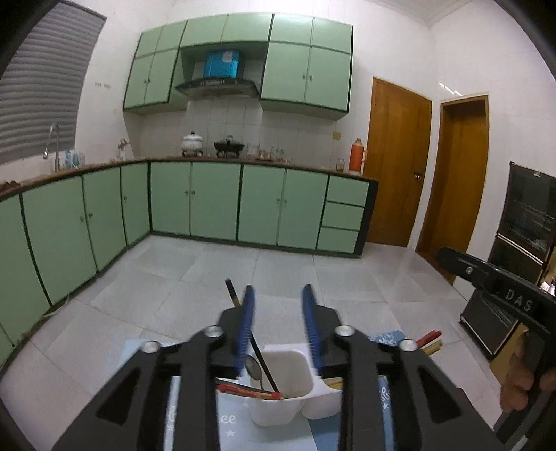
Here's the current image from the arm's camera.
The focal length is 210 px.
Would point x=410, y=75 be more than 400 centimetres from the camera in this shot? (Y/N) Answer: N
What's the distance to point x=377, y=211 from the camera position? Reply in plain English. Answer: Maybe 235 centimetres.
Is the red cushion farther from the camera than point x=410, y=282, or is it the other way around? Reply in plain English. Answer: I can't find the red cushion in this picture.
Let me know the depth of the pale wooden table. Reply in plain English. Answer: I can't find the pale wooden table in this picture.
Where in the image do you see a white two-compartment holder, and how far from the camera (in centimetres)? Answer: x=274, y=413, 19 centimetres
